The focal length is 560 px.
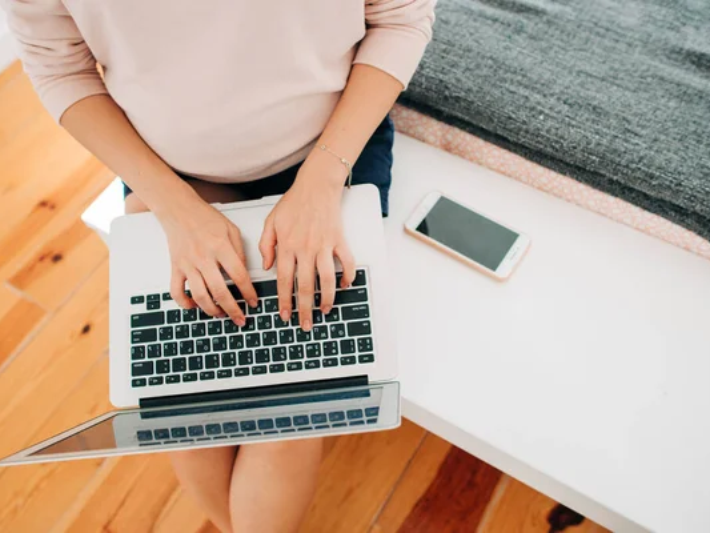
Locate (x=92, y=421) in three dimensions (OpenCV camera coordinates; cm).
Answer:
(-30, 18, 64)

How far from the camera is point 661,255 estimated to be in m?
0.84

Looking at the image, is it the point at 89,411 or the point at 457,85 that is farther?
the point at 89,411

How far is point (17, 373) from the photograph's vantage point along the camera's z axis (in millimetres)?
1168

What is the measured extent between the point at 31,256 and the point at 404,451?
96 centimetres

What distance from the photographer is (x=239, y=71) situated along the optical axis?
0.63 m

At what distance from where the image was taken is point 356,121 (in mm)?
717

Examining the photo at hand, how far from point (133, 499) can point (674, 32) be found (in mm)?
1267

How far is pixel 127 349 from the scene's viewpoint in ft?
2.23

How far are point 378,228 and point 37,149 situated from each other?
1.19m

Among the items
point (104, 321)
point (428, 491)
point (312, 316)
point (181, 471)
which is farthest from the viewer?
point (104, 321)

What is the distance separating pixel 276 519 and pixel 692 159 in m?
0.78

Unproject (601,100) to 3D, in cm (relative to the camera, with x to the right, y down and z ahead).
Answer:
(39, -26, 87)

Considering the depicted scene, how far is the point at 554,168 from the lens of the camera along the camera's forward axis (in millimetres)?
874

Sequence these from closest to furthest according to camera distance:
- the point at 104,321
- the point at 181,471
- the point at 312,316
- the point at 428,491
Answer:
the point at 312,316
the point at 181,471
the point at 428,491
the point at 104,321

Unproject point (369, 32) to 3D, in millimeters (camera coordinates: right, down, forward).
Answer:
(19, -302, 724)

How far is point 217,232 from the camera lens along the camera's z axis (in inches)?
26.9

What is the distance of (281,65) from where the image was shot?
25.3 inches

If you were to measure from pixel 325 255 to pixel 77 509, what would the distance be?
76cm

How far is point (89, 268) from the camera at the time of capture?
1.28 m

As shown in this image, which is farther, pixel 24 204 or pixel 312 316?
pixel 24 204

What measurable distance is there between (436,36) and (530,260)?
16.4 inches

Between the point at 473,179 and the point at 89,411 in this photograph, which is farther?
the point at 89,411
